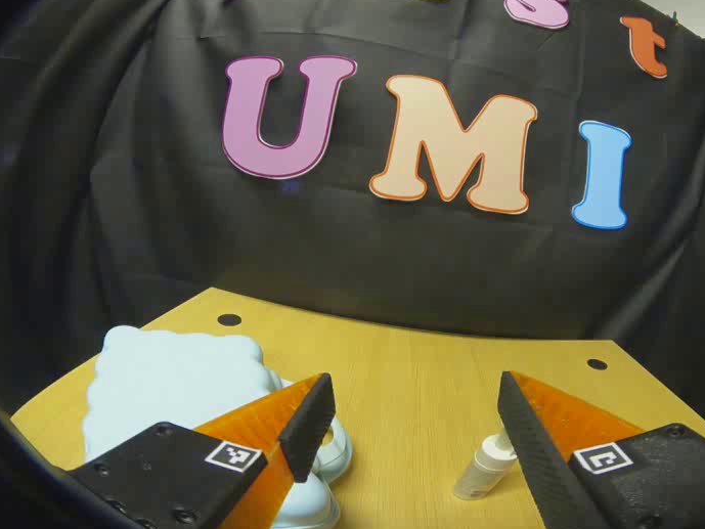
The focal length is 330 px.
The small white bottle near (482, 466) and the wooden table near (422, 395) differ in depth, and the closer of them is the small white bottle.
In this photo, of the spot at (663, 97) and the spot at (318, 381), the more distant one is the spot at (663, 97).
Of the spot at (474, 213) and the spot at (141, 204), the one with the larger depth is the spot at (141, 204).
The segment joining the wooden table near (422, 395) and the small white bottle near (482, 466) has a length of 26.4 centimetres.
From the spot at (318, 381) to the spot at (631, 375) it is 76.8 centimetres.
